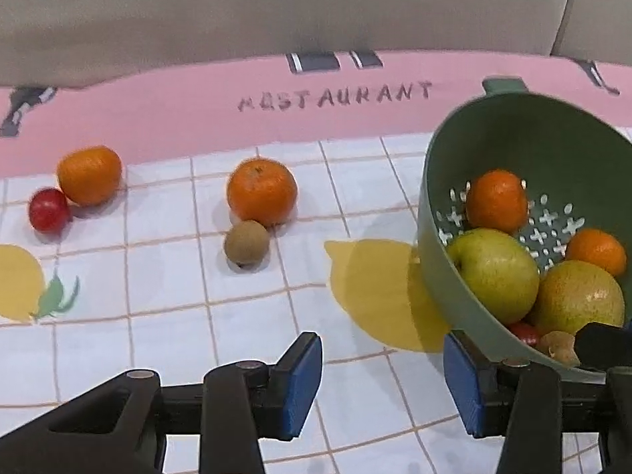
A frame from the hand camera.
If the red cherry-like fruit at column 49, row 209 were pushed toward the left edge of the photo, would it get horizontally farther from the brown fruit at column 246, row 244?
yes
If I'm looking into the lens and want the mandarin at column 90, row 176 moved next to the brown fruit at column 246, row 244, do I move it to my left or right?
left
